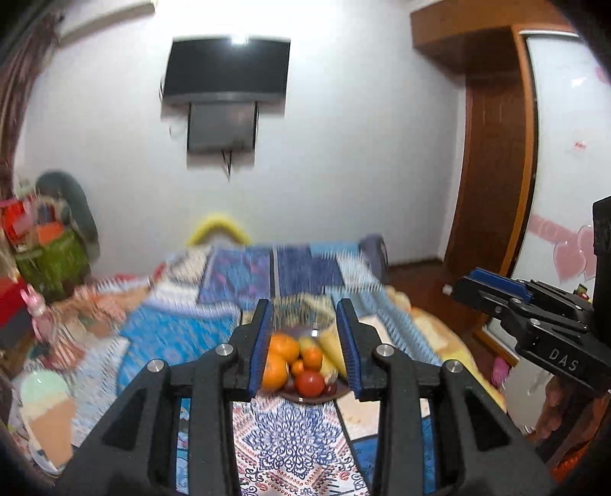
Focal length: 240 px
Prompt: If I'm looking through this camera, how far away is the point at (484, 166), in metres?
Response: 1.540

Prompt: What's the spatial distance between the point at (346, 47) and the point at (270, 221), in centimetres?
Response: 136.1

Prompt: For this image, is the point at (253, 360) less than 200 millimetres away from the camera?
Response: yes

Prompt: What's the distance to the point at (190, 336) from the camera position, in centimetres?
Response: 40.9

